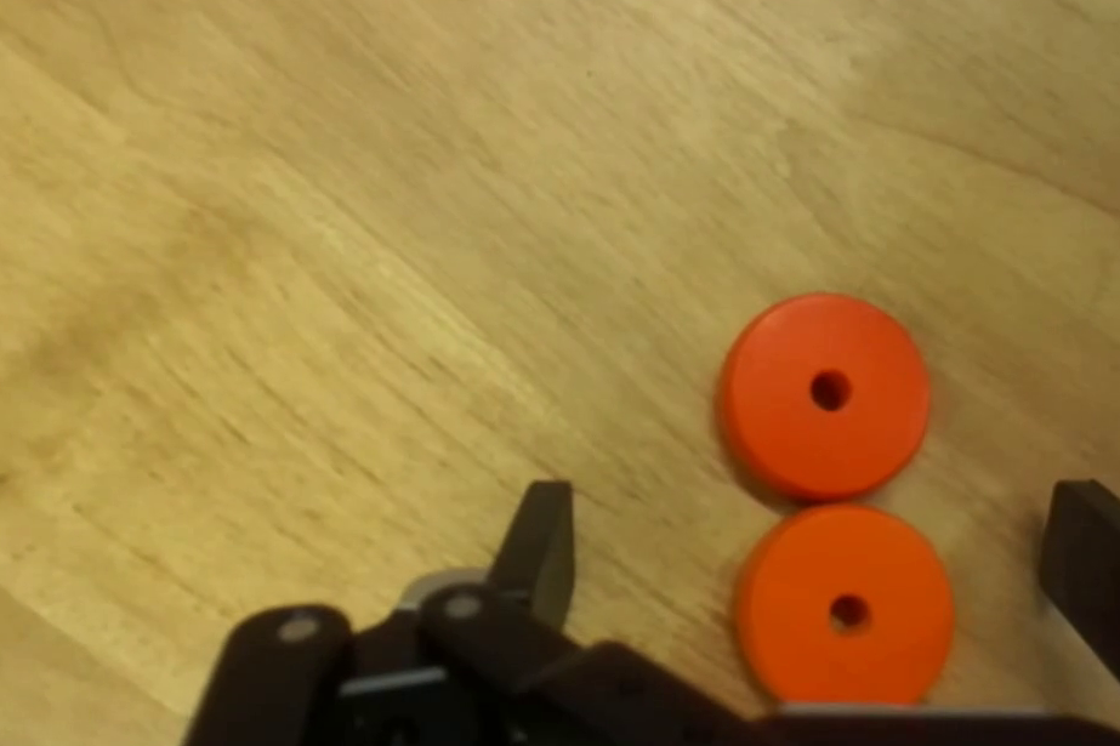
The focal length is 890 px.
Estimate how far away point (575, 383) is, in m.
0.162
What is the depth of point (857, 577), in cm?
15.0
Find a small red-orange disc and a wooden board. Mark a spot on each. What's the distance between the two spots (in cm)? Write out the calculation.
Small red-orange disc: at (842, 585), depth ~ 15.0 cm
Wooden board: at (335, 233), depth ~ 16.3 cm
Offset in the image plane ~ 10.9 cm
Depth offset = 16.3 - 15.0 = 1.3 cm
Total distance = sqrt(offset in the image plane**2 + depth offset**2) = sqrt(10.9**2 + 1.3**2) = 11.0 cm
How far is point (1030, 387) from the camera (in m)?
0.167
